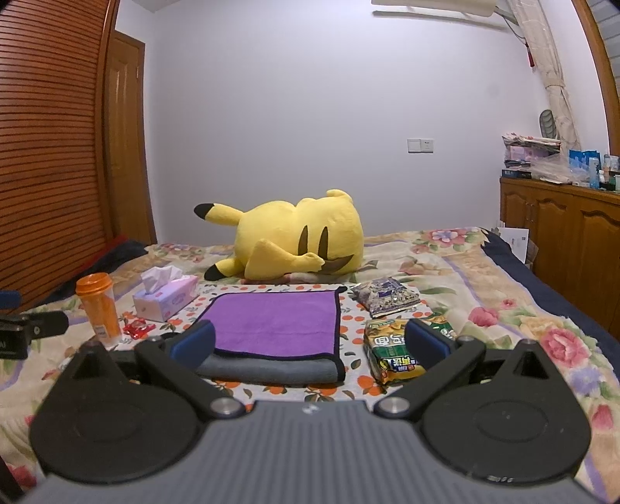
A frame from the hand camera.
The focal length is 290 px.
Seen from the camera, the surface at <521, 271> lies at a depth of 69.3 centimetres.
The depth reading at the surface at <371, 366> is 38.2 centimetres.
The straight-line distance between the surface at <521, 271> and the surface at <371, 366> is 63.6 centimetres.
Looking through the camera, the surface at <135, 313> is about 57.4 centimetres away.
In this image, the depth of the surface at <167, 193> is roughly 193.3 centimetres.
